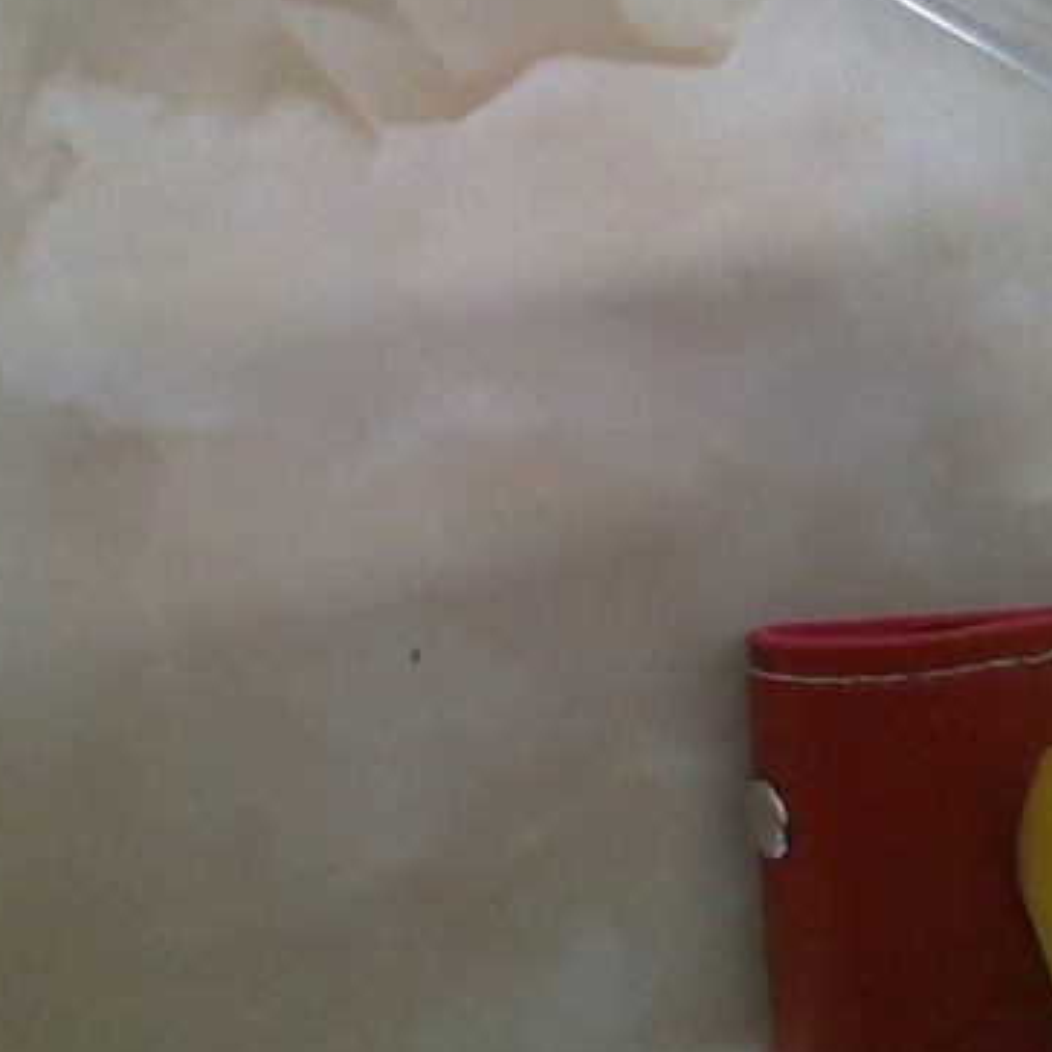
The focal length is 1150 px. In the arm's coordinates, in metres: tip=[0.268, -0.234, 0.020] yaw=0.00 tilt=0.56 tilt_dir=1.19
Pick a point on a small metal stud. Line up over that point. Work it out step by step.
Small metal stud: pixel (769, 815)
Going straight down, the gripper lands at: (433, 766)
Gap right in the picture ≈ 0.029 m
Gap up in the picture ≈ -0.004 m
Picture right, in the arm's axes = (cos(yaw), sin(yaw)) = (cos(0.00), sin(0.00)) = (1.000, 0.000)
Picture up, in the arm's axes = (-sin(yaw), cos(yaw)) = (0.000, 1.000)
Move = gap right × picture right + gap up × picture up = 0.029 × (1.000, 0.000) + (-0.004) × (0.000, 1.000) = (0.029, -0.004) m
Target = tip + move = (0.268, -0.234) + (0.029, -0.004) = (0.297, -0.238) m
Distance to move = √(0.029² + (-0.004)²) = 0.029 m
Already lined up (within 0.02 m)? 0.029 ≥ 0.02, so no
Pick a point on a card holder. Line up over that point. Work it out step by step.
Card holder: pixel (931, 807)
Going straight down, the gripper lands at: (433, 766)
Gap right in the picture ≈ 0.041 m
Gap up in the picture ≈ -0.002 m
Picture right, in the arm's axes = (cos(yaw), sin(yaw)) = (cos(0.00), sin(0.00)) = (1.000, 0.000)
Picture up, in the arm's axes = (-sin(yaw), cos(yaw)) = (0.000, 1.000)
Move = gap right × picture right + gap up × picture up = 0.041 × (1.000, 0.000) + (-0.002) × (0.000, 1.000) = (0.041, -0.002) m
Target = tip + move = (0.268, -0.234) + (0.041, -0.002) = (0.309, -0.236) m
Distance to move = √(0.041² + (-0.002)²) = 0.041 m
Already lined up (within 0.02 m)? 0.041 ≥ 0.02, so no
